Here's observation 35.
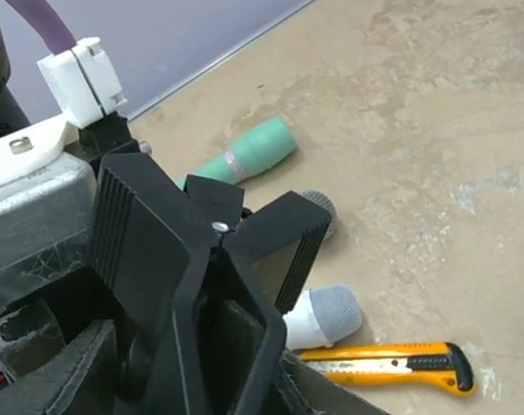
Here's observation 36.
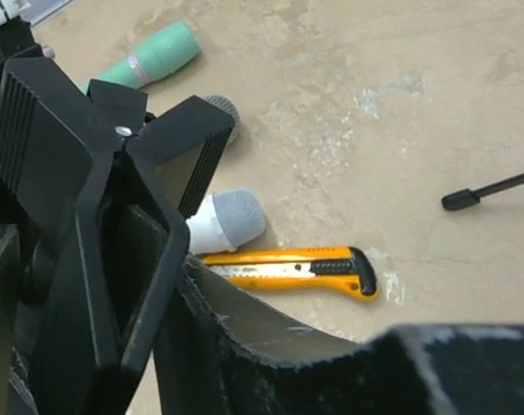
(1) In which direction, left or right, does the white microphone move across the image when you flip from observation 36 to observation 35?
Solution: right
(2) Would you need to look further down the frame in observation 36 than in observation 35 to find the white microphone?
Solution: no
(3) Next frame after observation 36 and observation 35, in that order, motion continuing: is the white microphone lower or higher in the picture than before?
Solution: lower
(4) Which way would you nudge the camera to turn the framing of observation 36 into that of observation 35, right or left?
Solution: left
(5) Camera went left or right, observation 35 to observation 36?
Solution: right
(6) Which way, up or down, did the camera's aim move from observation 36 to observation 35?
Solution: up
